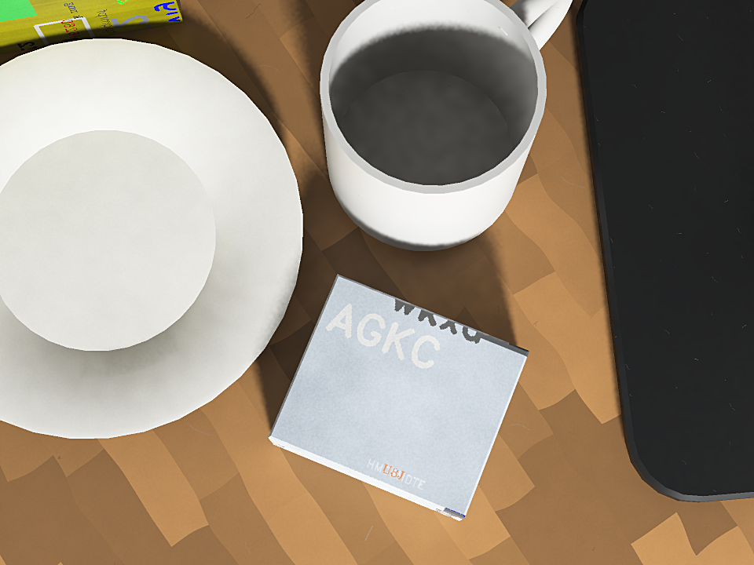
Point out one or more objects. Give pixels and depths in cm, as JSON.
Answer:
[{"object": "box", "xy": [399, 397], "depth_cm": 49.7}, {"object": "plate", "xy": [134, 237], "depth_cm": 53.5}]

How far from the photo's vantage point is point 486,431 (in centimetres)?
49.4

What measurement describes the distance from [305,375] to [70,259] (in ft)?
0.36

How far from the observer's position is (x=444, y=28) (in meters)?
0.51

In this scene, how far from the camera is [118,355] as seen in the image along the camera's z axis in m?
0.52

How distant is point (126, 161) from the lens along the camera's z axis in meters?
0.54

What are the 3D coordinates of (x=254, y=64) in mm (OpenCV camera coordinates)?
(-51, -90, 555)

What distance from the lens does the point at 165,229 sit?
536mm

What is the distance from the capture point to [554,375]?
0.53 meters

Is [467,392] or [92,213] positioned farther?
[92,213]

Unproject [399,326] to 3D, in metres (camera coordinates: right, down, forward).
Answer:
(0.008, 0.016, 0.502)

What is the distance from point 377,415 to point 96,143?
16.2 centimetres

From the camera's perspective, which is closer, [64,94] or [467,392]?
[467,392]

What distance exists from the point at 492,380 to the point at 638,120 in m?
0.13

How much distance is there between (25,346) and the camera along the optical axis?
0.52 metres

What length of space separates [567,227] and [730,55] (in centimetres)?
9.7

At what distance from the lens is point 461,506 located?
0.49 metres
